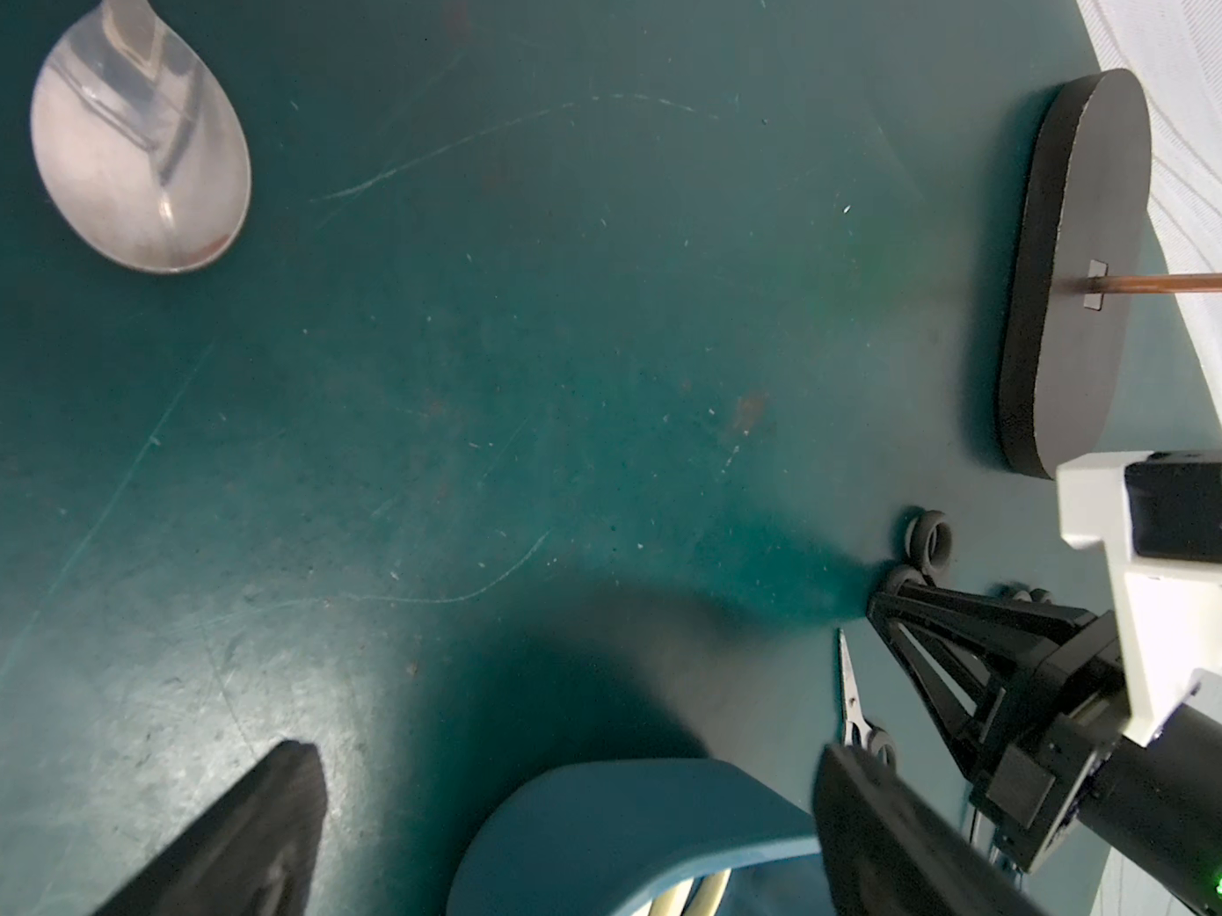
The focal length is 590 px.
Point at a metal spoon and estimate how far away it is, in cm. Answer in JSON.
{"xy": [137, 138], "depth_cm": 11.0}
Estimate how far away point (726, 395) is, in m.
0.228
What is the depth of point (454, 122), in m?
0.161
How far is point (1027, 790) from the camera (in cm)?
20.7
